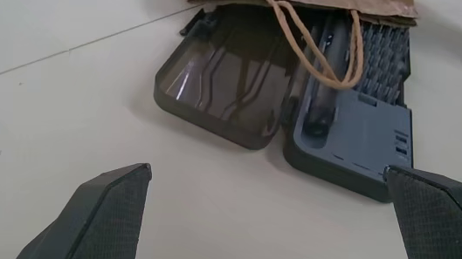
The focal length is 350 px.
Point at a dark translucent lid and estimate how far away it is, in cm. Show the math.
Location: (220, 78)
Edges: (181, 42), (290, 93)
Size in the image = √((290 − 181)² + (93 − 42)²) = 120 px
Physical size ≈ 8.4 cm
Distance from the camera = focal length × physical size / size in the image = 350 × 8.4 / 120 = 24.5 cm
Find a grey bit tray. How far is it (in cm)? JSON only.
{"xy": [358, 131], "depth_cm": 21.8}
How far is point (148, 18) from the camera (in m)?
0.272
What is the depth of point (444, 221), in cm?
7.3
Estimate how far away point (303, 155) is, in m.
0.201
